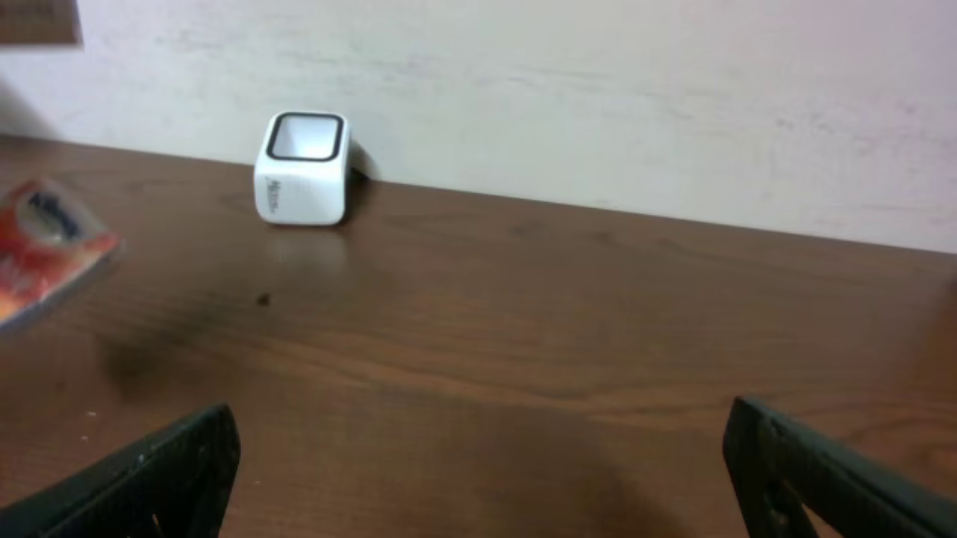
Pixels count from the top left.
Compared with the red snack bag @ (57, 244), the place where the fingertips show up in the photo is lower.
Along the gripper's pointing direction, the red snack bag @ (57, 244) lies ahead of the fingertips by 136mm.
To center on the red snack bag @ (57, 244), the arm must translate left.
